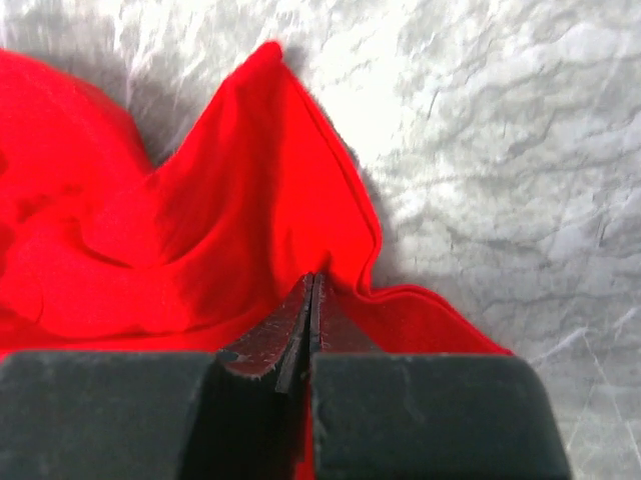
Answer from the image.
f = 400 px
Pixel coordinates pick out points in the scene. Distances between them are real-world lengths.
Prompt: I'd like to know the distance between the spot at (84,233) and the spot at (501,256).
Response: 15.5 centimetres.

Prompt: I need the actual distance from the spot at (611,88) to the spot at (573,321), not the on-screen one.
Response: 7.0 centimetres.

Prompt: Distance from camera: which is greater, the spot at (179,102) or the spot at (361,123)?
Response: The spot at (179,102).

Prompt: Which sits further from the lens, the spot at (84,233) or the spot at (573,321)?
Response: The spot at (84,233).

Prompt: How far back from the lens is the spot at (461,53)?
Response: 12.0 centimetres.

